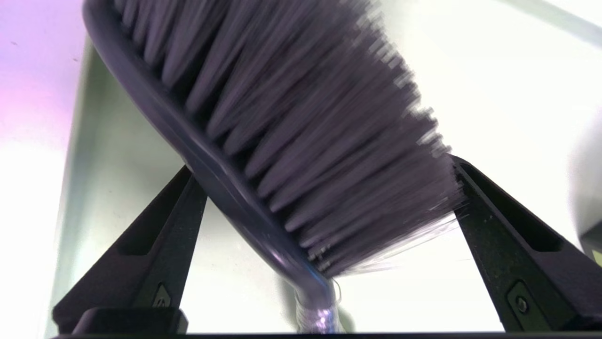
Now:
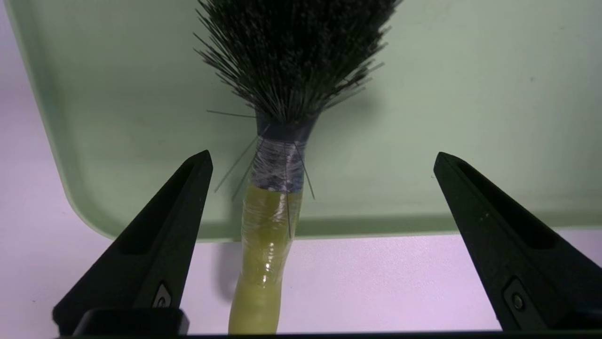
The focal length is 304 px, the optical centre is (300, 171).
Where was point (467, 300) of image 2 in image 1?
out of view
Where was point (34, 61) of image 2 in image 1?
[61, 250]
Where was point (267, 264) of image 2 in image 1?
out of view
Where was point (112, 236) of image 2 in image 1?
out of view
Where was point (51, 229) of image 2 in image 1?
out of view
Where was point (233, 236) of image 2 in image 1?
out of view
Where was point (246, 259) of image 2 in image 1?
out of view
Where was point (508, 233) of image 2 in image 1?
on the gripper
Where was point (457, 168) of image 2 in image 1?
on the gripper
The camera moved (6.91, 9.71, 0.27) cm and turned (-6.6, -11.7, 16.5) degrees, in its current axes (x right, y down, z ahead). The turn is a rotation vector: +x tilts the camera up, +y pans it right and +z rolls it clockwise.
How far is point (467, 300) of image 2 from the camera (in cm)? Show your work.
Match in image 1: out of view, so can't triangulate
Depth by eye ~ 21.3 cm
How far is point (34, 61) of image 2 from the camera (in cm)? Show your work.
Match in image 1: (61, 250)
Lens distortion: small
Without the rotation = (61, 250) rotated by (6.6, 11.7, -16.5) degrees = (175, 254)
Disparity in y = 254 - 61 = 193 px
Pixels from centre = 254 - 171 = 83 px
Depth = (focal length * move down - pixels from centre * move ahead) / disparity = (304 * 9.71 - 83 * 0.27) / 193 = (2951.84 - 22.41) / 193 = 2929.43 / 193 = 15.2 cm
